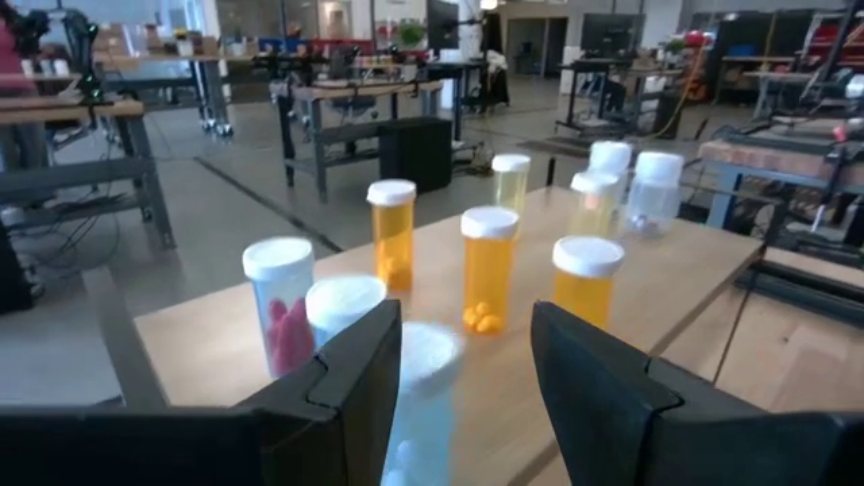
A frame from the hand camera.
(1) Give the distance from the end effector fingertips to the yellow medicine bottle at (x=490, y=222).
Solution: 10 centimetres
